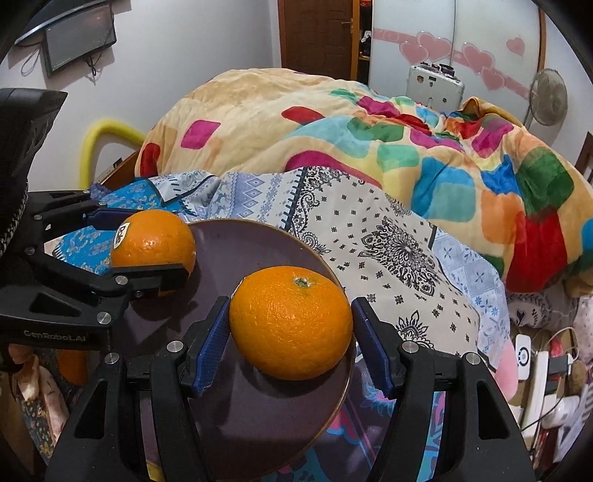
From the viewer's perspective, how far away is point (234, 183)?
13.05 inches

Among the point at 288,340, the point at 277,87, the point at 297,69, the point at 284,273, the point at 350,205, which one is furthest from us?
the point at 297,69

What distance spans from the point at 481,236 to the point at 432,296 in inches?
8.31

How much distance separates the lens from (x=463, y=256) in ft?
0.869

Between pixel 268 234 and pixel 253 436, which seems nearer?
pixel 253 436

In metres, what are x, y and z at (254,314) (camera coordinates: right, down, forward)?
(-0.014, 0.028, 0.090)

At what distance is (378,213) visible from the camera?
0.803 ft

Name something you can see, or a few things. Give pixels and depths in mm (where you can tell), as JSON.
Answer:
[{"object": "wall screen", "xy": [78, 37]}, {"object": "plate", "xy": [258, 244], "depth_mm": 179}, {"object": "yellow tube", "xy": [107, 130]}]

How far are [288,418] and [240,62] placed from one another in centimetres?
231.4

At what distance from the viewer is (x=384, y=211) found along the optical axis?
0.844 ft

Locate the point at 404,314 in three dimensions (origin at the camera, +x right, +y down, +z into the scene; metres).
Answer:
(0.078, 0.047, 0.138)

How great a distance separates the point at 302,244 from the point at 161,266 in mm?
100

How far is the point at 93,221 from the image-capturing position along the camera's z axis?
0.407ft

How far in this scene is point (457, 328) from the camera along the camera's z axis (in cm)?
12.9

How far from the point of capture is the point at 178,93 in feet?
3.802

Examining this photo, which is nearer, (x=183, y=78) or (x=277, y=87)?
(x=277, y=87)

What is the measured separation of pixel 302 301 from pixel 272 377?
0.206 feet

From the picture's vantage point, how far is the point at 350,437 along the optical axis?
97mm
